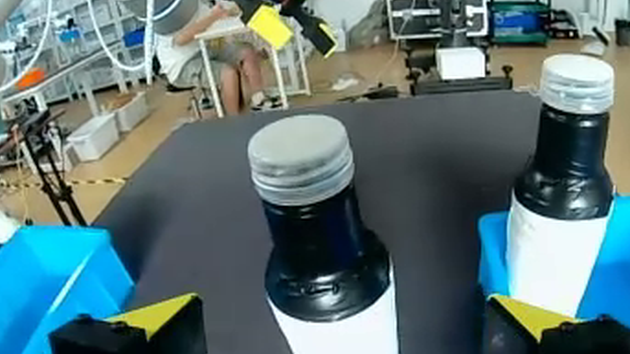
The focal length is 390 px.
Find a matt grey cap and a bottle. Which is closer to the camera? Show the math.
Matt grey cap: at (302, 154), depth ~ 13.5 cm
Bottle: at (331, 274), depth ~ 15.8 cm
Comparison: 13.5 < 15.8
Answer: matt grey cap
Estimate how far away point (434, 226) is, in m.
0.388
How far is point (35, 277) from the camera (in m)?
0.332
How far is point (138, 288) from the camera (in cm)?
34.0
